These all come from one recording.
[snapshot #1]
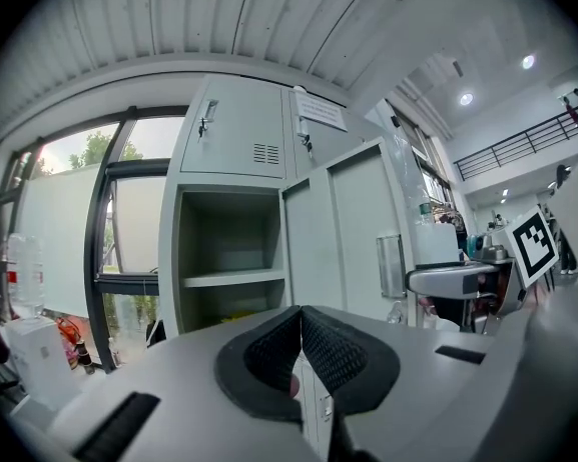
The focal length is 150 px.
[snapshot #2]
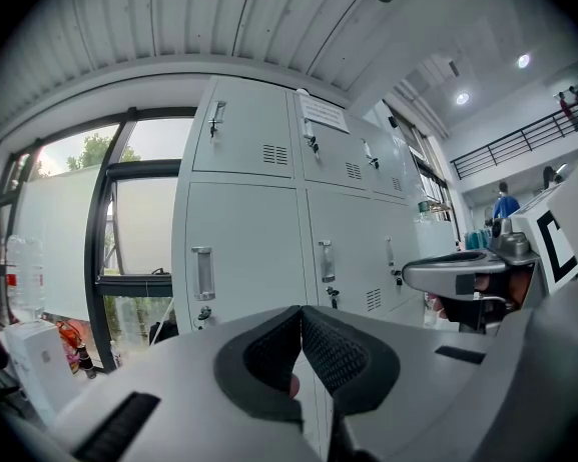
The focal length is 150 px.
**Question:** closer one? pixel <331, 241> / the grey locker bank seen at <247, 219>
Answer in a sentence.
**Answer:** Of pixel <331, 241> and the grey locker bank seen at <247, 219>, the shallower in depth is the grey locker bank seen at <247, 219>.

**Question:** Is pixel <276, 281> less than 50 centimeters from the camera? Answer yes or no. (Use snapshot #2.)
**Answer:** yes

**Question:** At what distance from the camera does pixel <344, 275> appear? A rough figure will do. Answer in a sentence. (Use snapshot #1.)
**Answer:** The estimated depth of pixel <344, 275> from the camera is 24 centimeters.

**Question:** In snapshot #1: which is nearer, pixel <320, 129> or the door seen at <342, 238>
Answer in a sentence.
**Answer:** Weighing pixel <320, 129> against the door seen at <342, 238> for camera distance, the nearer is the door seen at <342, 238>.

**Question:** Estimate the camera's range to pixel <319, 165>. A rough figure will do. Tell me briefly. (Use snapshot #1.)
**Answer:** The camera is separated from pixel <319, 165> by 43 centimeters.

